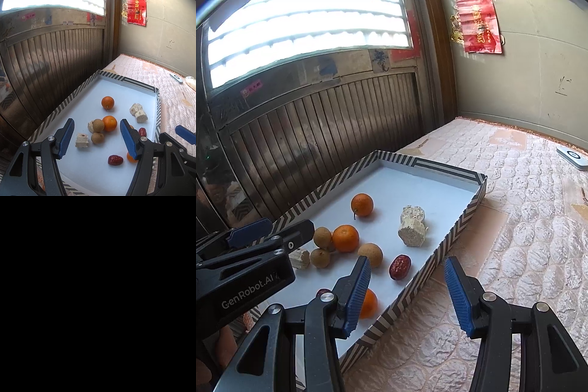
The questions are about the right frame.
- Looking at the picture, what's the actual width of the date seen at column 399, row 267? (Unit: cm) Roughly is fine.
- Around 2 centimeters across.
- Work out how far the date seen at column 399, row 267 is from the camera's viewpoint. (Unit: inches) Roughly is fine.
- Approximately 7 inches.
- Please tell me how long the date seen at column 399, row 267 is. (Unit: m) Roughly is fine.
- Approximately 0.03 meters.
